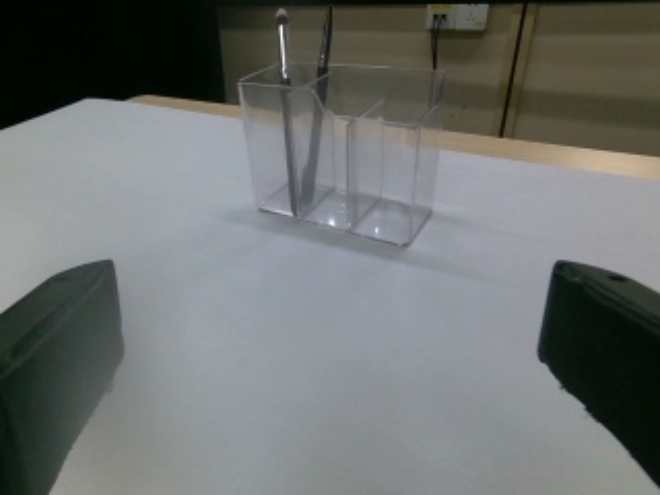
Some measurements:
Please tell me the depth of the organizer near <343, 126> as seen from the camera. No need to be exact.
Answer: Approximately 11in
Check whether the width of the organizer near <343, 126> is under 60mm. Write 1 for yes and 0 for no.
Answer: 0
